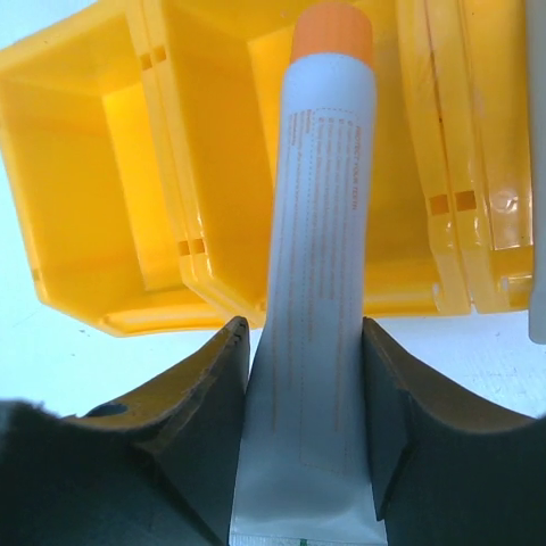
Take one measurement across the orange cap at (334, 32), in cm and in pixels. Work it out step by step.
Real size ≈ 2.5 cm
Edge pixels: (295, 31), (371, 34)
Size in pixels = sqrt((371 - 295)^2 + (34 - 31)^2) = 76 px
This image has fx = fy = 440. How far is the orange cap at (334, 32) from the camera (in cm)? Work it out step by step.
Distance = focal length * real size / size in pixels = 440 * 2.5 / 76 = 14.5 cm
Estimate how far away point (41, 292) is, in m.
0.261
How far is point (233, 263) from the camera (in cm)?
22.6
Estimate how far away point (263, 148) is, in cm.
26.4
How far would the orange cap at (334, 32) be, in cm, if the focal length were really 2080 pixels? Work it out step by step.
Distance = focal length * real size / size in pixels = 2080 * 2.5 / 76 = 68.4 cm
